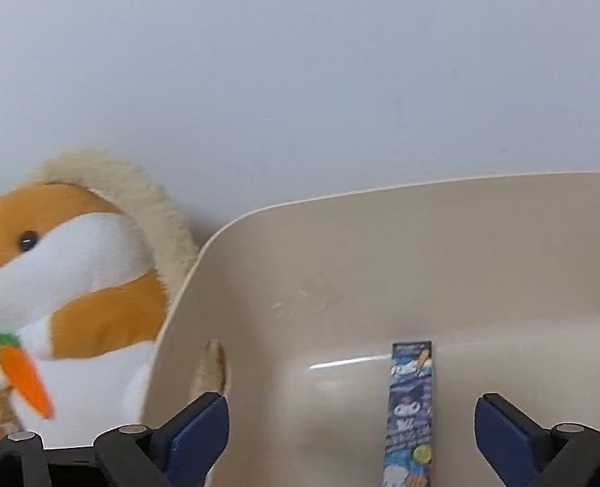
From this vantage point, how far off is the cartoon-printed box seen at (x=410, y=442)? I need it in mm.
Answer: roughly 244 mm
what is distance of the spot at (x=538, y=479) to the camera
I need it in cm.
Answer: roughly 7.3 cm
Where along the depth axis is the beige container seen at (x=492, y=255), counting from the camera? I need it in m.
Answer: roughly 0.283 m
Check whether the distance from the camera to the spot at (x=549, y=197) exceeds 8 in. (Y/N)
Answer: Y
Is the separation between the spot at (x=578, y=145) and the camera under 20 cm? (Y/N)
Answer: N
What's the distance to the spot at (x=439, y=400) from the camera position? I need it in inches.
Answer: roughly 11.4 in
